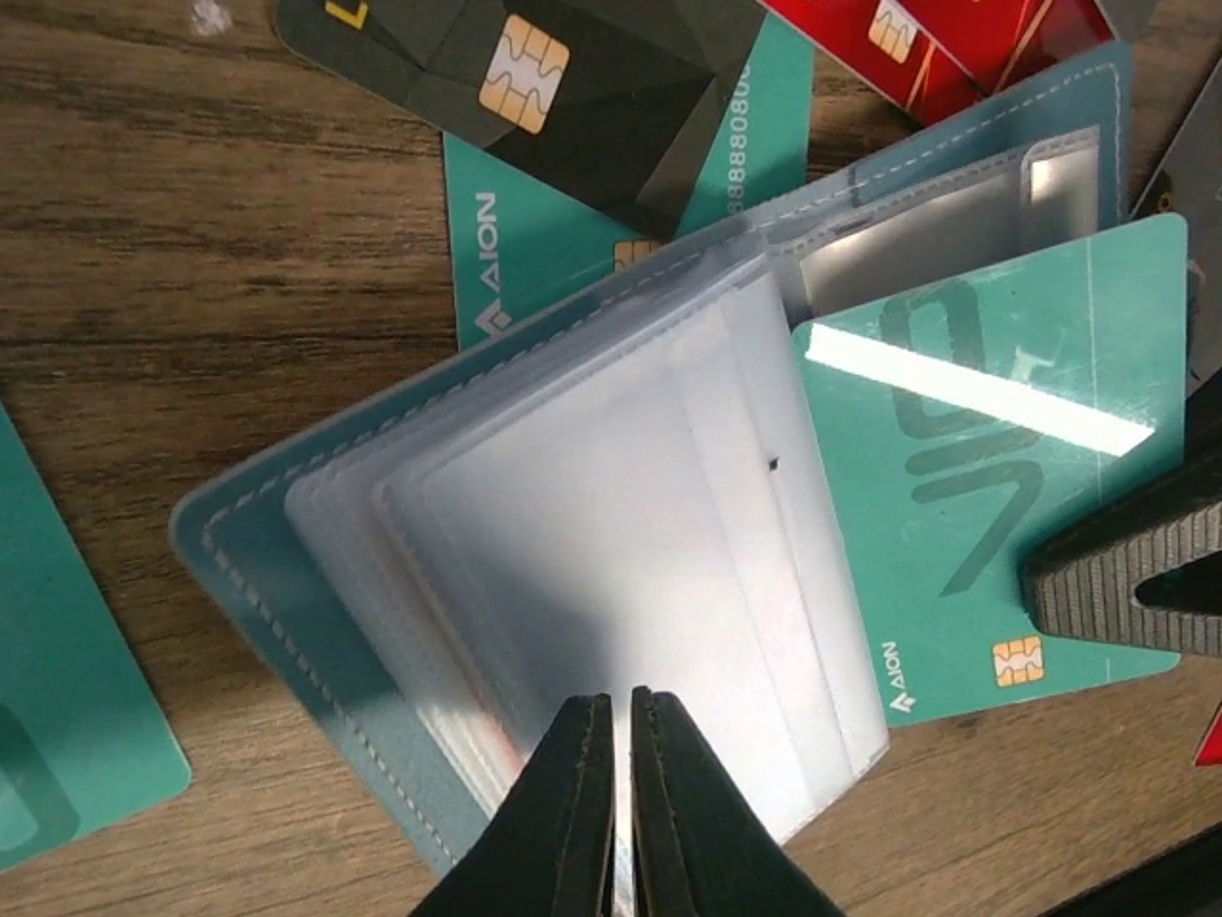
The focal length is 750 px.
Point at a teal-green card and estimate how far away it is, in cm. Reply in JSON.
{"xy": [990, 402], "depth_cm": 11.1}
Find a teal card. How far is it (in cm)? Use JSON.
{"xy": [527, 247], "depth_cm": 9.7}
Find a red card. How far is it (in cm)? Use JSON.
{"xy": [871, 37], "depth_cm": 10.7}
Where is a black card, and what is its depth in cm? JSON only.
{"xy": [600, 96], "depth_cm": 9.5}
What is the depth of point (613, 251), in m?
0.102
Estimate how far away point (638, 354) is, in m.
0.089
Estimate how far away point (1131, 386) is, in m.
0.109
